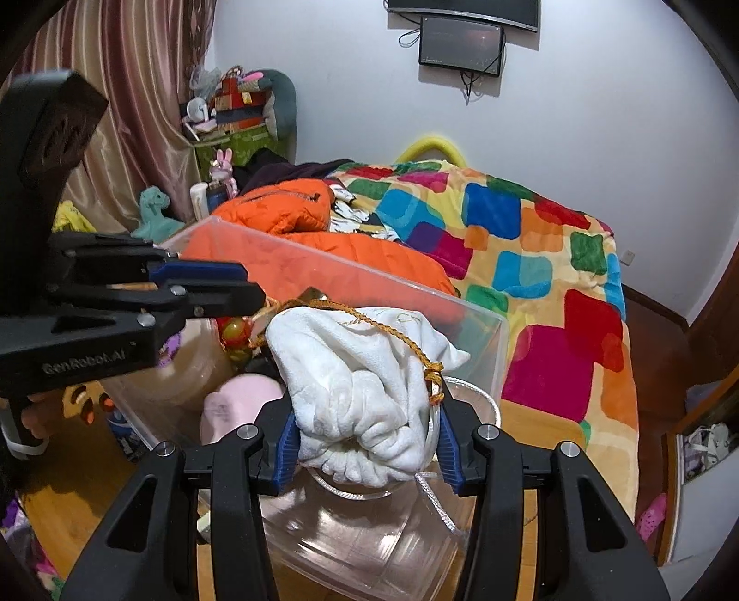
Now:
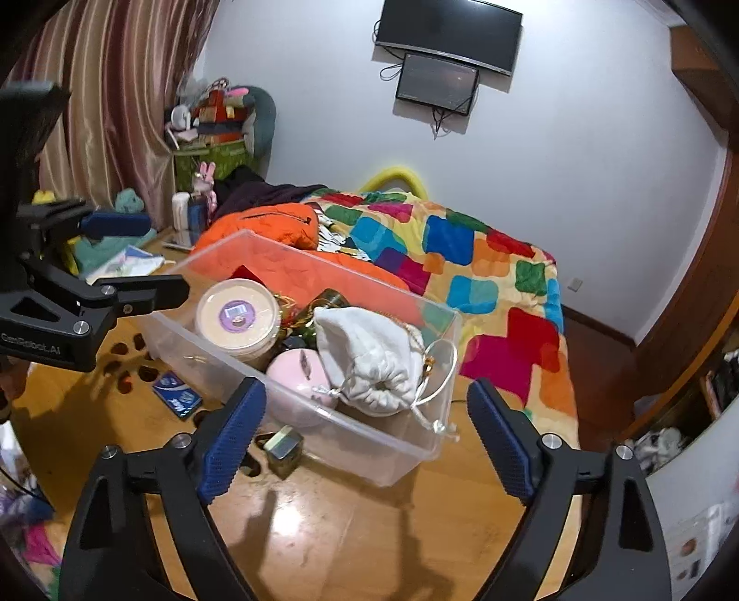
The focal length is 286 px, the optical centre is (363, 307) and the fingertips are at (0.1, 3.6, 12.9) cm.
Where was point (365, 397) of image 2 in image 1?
[321, 466]
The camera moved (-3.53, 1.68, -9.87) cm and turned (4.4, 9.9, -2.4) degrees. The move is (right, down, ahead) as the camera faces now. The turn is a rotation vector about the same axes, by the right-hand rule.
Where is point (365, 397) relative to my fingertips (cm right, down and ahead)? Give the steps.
Match in image 1: (321, 466)
Lens distortion: too large to triangulate
Depth by eye ≈ 17.9 cm
Right of the camera ≈ 0.1 cm
Down from the camera ≈ 5.9 cm
From the fingertips = (right, down, depth) - fingertips = (0.1, 5.9, 17.9) - (0.1, 3.6, 12.9) = (0.0, 2.3, 5.0) cm
Would closing now pinch that exact spot? no
